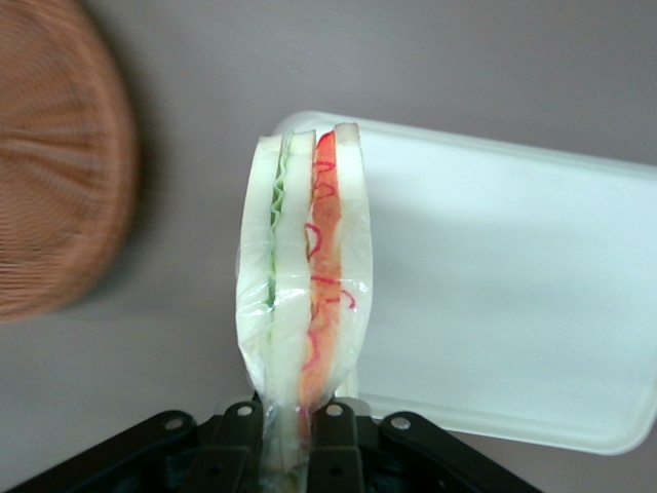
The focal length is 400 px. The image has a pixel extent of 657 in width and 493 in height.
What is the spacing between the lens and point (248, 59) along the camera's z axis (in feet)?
0.999

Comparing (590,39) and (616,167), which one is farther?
(616,167)

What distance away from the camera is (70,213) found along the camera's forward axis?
1.088 ft

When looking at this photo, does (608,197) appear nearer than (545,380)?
Yes

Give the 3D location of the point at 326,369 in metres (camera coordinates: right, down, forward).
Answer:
(-0.001, 0.036, 0.122)

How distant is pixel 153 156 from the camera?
326mm

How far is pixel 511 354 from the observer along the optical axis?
1.198ft

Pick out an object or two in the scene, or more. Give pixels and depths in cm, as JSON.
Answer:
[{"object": "sandwich", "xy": [303, 278], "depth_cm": 13.2}]

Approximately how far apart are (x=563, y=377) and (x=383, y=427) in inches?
13.24

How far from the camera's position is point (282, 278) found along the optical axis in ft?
0.434

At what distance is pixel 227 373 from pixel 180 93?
25.4cm

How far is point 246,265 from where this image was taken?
0.447 ft

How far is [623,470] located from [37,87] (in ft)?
2.058

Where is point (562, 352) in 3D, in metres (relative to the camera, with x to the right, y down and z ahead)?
(0.211, 0.092, 0.362)

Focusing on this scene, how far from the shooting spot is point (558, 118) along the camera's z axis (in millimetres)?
307

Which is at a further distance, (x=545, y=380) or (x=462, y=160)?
(x=545, y=380)

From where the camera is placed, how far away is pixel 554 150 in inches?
12.34

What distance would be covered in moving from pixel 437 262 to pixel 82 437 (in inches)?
15.96
